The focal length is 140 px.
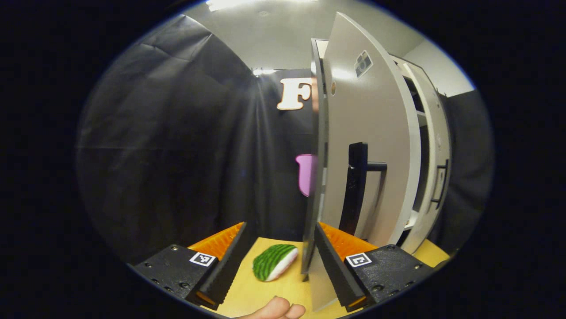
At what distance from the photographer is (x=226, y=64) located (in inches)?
19.80

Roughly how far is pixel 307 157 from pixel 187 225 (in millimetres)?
702

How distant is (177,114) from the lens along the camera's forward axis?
327 mm

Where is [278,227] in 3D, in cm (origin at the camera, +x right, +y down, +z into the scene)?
(-2.4, 50.1, 86.5)

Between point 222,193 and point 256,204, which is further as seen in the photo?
point 256,204

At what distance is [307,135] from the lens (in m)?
0.834

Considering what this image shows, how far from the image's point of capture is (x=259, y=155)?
34.46 inches

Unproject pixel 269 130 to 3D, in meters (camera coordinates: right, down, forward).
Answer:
(-0.084, -0.227, 0.866)

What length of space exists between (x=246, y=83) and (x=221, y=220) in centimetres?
89.0

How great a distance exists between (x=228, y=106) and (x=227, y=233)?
2.203ft

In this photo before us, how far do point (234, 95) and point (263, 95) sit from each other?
294 millimetres

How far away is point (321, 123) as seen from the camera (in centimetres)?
29.1

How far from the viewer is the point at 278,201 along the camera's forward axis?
34.08 inches

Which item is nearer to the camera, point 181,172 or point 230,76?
point 181,172

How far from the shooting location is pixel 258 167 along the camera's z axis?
0.877 m

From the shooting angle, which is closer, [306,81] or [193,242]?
[193,242]

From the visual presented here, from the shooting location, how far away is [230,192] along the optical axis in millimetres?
669
